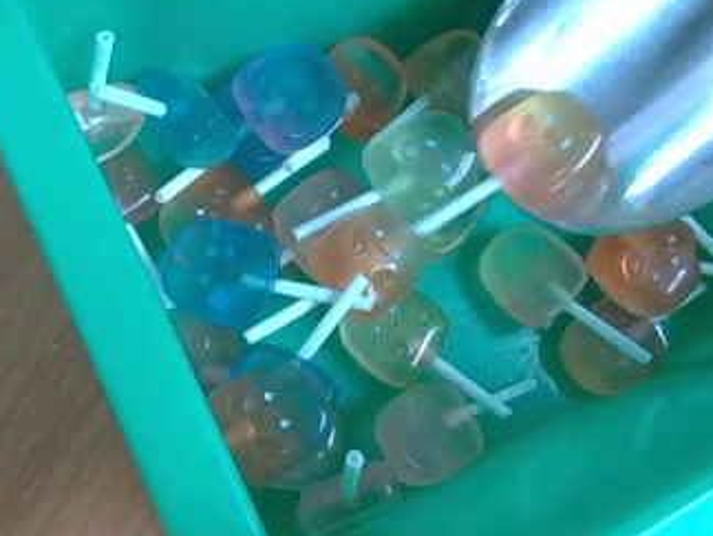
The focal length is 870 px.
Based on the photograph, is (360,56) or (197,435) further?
(360,56)

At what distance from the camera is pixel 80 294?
10.5cm

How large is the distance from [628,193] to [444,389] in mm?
51

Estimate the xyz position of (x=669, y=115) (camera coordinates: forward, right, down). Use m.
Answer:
(0.165, 0.056, -0.027)

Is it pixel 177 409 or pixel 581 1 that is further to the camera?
pixel 581 1

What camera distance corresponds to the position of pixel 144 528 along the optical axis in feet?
0.545

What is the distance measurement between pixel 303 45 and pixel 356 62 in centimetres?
1.5

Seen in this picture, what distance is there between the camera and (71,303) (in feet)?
0.344

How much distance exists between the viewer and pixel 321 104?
0.174 meters

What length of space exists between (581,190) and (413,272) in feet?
0.115

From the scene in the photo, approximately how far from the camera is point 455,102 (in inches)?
7.23

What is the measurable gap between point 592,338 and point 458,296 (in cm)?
3.1

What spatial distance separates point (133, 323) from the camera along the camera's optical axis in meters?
0.106

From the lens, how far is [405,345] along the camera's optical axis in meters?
0.177

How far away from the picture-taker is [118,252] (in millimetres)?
108

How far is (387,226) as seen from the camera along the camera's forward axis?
0.171 metres

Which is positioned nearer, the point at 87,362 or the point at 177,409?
the point at 177,409

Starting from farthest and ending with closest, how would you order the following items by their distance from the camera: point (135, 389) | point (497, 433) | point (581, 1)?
1. point (497, 433)
2. point (581, 1)
3. point (135, 389)

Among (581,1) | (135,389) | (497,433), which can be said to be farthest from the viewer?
(497,433)

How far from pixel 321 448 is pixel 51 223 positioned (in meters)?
0.075

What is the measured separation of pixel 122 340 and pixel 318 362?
0.075 meters

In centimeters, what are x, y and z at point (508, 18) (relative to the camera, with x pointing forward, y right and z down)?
(16.6, 2.8, -4.6)

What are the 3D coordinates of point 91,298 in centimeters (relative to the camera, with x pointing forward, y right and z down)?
(10.6, -3.3, 0.4)
